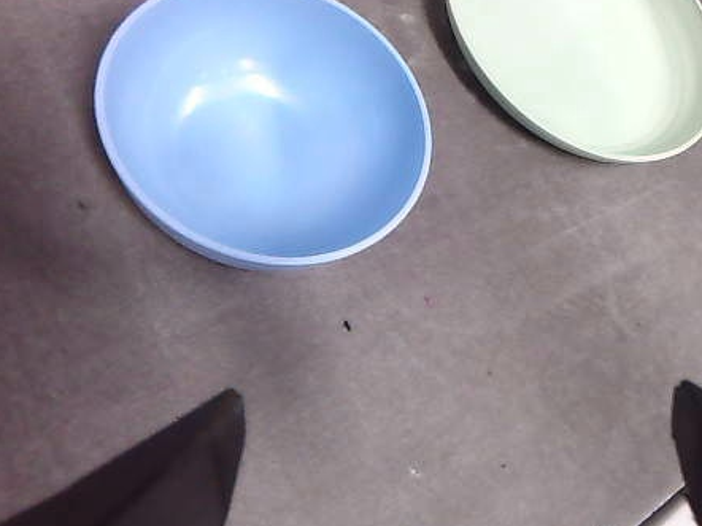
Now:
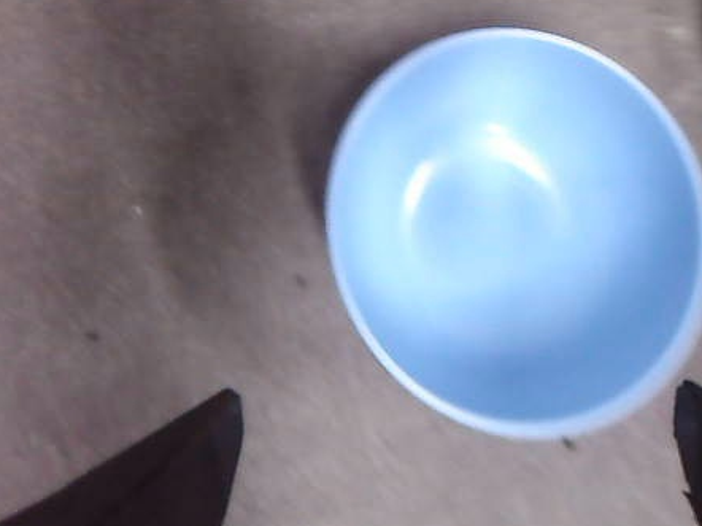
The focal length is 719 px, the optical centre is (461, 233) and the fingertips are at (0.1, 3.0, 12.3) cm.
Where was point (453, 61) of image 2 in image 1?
out of view
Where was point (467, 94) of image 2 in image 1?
[218, 34]
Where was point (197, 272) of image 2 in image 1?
out of view
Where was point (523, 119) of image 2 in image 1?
[270, 55]
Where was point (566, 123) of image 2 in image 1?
[307, 57]
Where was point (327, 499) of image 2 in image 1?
[118, 385]
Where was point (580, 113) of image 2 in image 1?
[318, 48]
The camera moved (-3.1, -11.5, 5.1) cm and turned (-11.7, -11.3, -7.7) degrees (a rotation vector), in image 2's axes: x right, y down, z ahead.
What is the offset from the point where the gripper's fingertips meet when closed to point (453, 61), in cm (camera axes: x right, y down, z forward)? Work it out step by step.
In image 1: out of view, so can't triangulate
Depth ≈ 25.6 cm
Right of the camera = (x − centre x) × depth / focal length = (453 − 461) × 25.6 / 719 = -0.3 cm
Down from the camera = (y − centre y) × depth / focal length = (61 − 233) × 25.6 / 719 = -6.1 cm
From the fingertips = (right, down, depth) − fingertips = (-0.3, -6.1, 25.6) − (0.1, 3.0, 12.3) = (-0.4, -9.1, 13.3) cm
Between the fingers? no
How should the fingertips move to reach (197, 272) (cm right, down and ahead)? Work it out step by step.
In image 1: out of view, so can't triangulate
Depth ≈ 26.9 cm
Right of the camera = (x − centre x) × depth / focal length = (197 − 461) × 26.9 / 719 = -9.9 cm
Down from the camera = (y − centre y) × depth / focal length = (272 − 233) × 26.9 / 719 = 1.5 cm
From the fingertips = (right, down, depth) − fingertips = (-9.9, 1.5, 26.9) − (0.1, 3.0, 12.3) = (-10.0, -1.5, 14.6) cm
Between the fingers? no
